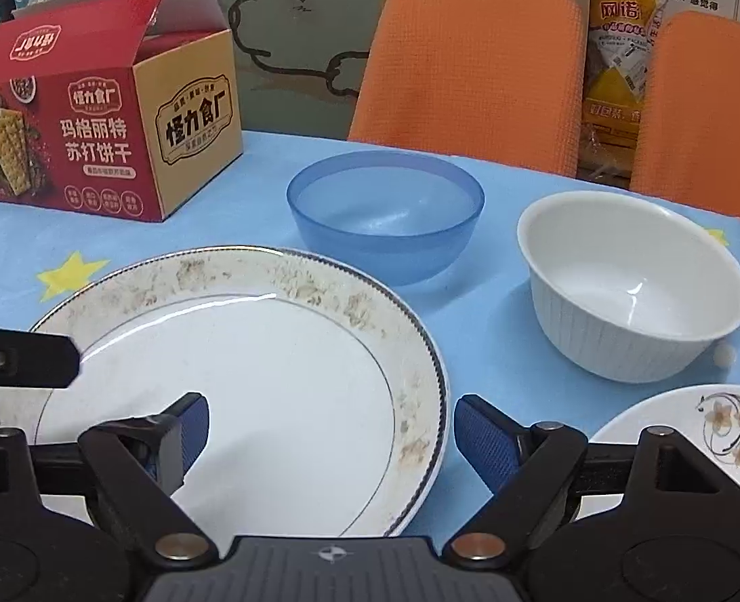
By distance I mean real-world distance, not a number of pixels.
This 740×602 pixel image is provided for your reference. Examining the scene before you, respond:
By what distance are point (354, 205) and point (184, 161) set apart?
0.124 m

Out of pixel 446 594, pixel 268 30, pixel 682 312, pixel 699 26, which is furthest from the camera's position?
pixel 268 30

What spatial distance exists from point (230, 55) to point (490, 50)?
1.592ft

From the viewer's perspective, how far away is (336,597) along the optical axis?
4.9 cm

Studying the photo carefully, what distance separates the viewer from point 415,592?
0.050 meters

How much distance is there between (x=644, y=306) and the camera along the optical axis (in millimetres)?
237

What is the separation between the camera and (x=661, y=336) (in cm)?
16.0

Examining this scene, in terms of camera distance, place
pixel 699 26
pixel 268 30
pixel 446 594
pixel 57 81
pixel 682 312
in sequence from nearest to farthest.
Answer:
pixel 446 594
pixel 682 312
pixel 57 81
pixel 699 26
pixel 268 30

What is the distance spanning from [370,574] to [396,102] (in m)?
0.799

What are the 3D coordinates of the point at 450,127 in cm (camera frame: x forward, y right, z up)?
(75.4, 12.8, 26.9)

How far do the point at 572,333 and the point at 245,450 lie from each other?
0.132 meters

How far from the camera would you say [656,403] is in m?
0.157

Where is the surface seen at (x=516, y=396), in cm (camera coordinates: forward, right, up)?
(20.0, 6.0, -3.9)

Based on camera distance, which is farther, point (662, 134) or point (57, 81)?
point (662, 134)

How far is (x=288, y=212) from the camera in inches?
12.50

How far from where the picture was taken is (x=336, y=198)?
0.289 meters

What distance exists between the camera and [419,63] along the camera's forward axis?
737 mm

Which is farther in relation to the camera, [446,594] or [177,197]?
[177,197]

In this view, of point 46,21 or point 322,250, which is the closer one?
point 322,250

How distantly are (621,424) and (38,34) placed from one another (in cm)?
40.9

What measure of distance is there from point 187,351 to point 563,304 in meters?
0.146

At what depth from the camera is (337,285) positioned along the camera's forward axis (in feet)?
0.630

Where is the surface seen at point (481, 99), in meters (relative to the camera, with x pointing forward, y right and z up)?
(0.715, 0.173, 0.302)
